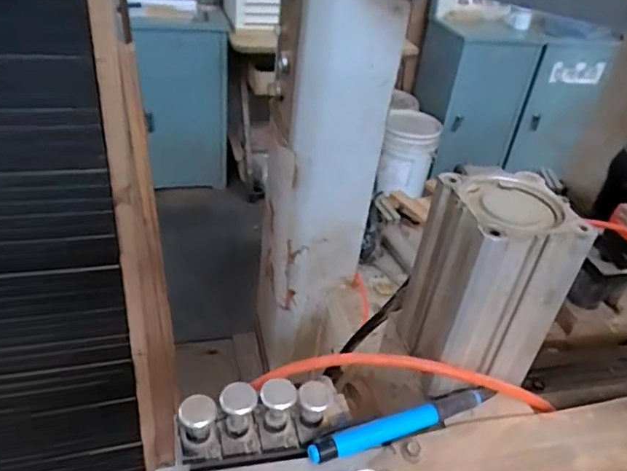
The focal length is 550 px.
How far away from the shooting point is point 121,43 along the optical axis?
0.505m

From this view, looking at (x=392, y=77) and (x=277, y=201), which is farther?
(x=277, y=201)

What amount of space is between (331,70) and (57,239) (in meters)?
0.398

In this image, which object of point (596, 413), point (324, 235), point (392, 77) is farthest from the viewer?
point (324, 235)

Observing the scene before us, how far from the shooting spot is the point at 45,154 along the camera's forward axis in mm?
491

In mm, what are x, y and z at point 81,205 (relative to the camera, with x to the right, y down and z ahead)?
(-223, -29, 530)

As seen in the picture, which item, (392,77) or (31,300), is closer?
(31,300)

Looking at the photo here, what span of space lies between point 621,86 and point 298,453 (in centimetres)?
108.8

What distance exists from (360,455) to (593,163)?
1114mm

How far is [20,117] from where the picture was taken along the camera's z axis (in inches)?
18.34

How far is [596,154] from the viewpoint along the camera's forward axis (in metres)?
1.189

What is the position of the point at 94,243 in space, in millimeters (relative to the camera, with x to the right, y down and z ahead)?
(-223, 8, 561)

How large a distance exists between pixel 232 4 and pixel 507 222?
2.707 metres

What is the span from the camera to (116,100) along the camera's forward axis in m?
0.493

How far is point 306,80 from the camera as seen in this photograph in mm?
753

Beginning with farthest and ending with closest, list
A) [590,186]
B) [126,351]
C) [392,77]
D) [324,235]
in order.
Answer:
[590,186]
[324,235]
[392,77]
[126,351]

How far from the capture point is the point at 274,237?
99.6cm

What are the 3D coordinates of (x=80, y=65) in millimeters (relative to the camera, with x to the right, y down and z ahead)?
(-195, -142, 464)

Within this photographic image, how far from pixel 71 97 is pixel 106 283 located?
8.41 inches

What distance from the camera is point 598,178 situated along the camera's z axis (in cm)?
121.6

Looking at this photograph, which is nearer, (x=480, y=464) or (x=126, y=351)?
(x=480, y=464)

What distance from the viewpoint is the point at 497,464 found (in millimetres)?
299

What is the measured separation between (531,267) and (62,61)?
1.291ft
